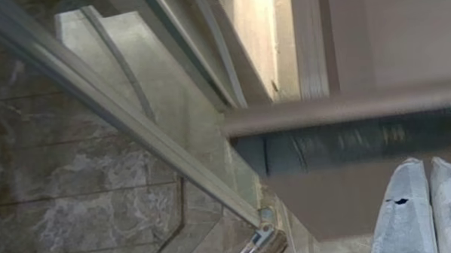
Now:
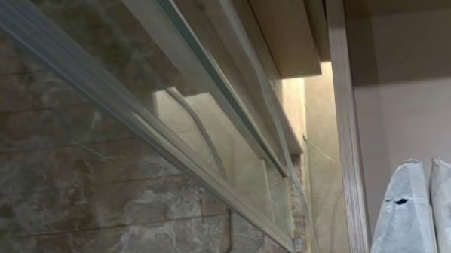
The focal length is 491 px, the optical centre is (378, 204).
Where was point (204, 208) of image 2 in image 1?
[150, 176]
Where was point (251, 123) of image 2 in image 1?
[183, 40]
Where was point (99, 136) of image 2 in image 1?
[21, 91]
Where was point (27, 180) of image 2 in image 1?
out of view
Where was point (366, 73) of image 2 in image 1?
out of view
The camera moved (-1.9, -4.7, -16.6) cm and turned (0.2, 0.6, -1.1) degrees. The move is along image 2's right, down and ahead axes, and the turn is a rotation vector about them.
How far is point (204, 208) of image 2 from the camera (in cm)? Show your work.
Same point in image 1: (150, 176)
Lens distortion: small
Without the rotation = (150, 176) rotated by (-0.2, -0.6, 1.1) degrees = (144, 173)
Disparity in x = 144 − 204 = -60 px
Pixels from centre = 144 − 378 = -234 px
Depth = (focal length × move right − pixels from centre × move ahead) ÷ disparity = (491 × (-1.9) − (-234) × (-16.6)) ÷ (-60) = (-932.9 − 3884.4) ÷ (-60) = -4817.3 ÷ (-60) = 80.3 cm
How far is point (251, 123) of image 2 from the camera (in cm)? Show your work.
Same point in image 1: (183, 40)
Lens distortion: small
Without the rotation = (183, 40) rotated by (-0.2, -0.6, 1.1) degrees = (180, 37)
Disparity in y = 37 − 123 = -86 px
Pixels from centre = 37 − 204 = -167 px
Depth = (focal length × move down − pixels from centre × move ahead) ÷ disparity = (491 × (-4.7) − (-167) × (-16.6)) ÷ (-86) = (-2307.7 − 2772.2) ÷ (-86) = -5079.9 ÷ (-86) = 59.1 cm
